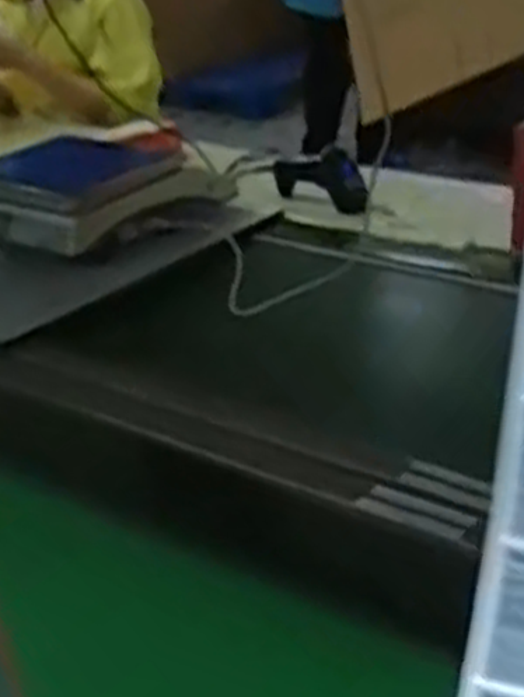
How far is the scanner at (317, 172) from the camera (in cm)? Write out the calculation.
Opposite edges: (272, 165), (368, 192)
Real span: about 16.8 cm
Span in pixels = sqrt((368 - 272)^2 + (192 - 165)^2) = 100 px
Focal length: about 1120 px
Depth = focal length * real span / span in pixels = 1120 * 16.8 / 100 = 188.2 cm
